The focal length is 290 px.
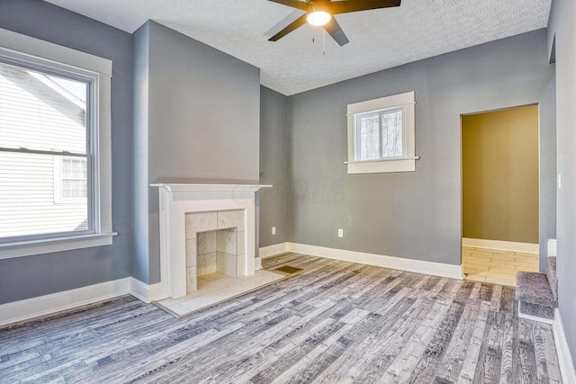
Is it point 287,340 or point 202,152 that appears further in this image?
point 202,152

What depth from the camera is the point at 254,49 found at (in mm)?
3512

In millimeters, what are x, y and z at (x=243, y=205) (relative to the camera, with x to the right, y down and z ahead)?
(-574, 174, 3672)

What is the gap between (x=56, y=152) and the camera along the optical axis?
2.69 meters

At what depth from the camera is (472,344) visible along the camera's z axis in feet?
6.86

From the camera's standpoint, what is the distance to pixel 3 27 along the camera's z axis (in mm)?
2379

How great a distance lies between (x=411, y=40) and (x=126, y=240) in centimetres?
392

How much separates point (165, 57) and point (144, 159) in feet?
3.65

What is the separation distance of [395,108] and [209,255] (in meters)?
3.29

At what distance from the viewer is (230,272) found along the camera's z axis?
3732mm

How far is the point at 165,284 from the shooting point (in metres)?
2.98

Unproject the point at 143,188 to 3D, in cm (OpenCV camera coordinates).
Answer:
(-149, -4, 294)

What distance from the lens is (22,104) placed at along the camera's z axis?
2520mm

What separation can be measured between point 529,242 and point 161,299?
227 inches

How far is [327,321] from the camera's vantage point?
2.47 meters

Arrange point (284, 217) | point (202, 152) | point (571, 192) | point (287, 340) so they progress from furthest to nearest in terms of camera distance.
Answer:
point (284, 217) > point (202, 152) > point (287, 340) > point (571, 192)

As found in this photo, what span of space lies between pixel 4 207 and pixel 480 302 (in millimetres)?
4457

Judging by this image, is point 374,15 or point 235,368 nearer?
point 235,368

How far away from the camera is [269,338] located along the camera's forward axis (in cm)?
219

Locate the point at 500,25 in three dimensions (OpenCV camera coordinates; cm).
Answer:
(223, -174, 298)

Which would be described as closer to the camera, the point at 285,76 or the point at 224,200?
the point at 224,200

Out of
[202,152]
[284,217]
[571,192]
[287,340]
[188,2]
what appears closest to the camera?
[571,192]

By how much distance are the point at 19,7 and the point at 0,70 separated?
573 mm
